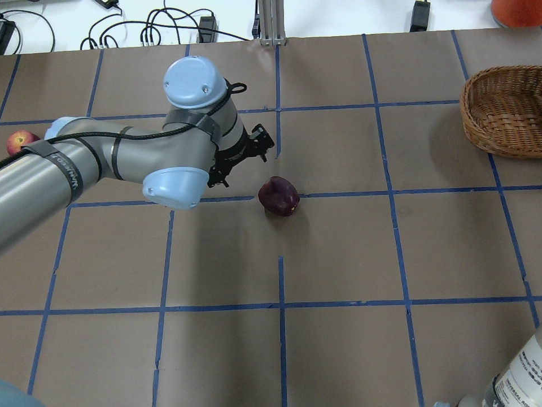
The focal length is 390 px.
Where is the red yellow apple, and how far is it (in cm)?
(17, 138), 90.7 cm
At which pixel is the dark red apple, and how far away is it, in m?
(279, 197), 0.811 m
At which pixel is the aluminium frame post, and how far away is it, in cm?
(272, 30), 102.2 cm
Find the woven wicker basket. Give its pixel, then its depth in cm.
(505, 111), 92.2 cm
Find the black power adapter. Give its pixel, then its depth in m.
(420, 13), 1.158 m
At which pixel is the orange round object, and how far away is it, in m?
(515, 13), 1.096 m
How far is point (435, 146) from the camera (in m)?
0.91
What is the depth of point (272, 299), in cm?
79.4
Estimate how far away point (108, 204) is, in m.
0.90
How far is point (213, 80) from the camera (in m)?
0.50
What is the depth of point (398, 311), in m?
0.77
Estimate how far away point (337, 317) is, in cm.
77.2
